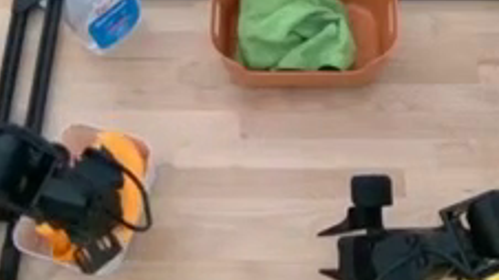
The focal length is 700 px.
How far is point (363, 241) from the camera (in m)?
0.79
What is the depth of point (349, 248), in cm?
78.5
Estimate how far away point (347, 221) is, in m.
0.85
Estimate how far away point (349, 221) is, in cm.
85.7
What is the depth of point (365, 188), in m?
0.85
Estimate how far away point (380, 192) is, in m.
0.86
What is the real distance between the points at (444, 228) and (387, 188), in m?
0.13
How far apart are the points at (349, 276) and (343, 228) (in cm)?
9.8
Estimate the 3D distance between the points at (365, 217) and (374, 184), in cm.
4.1
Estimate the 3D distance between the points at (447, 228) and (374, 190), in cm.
12.1
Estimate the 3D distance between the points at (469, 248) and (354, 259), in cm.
12.6
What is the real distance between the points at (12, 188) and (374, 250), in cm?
40.0
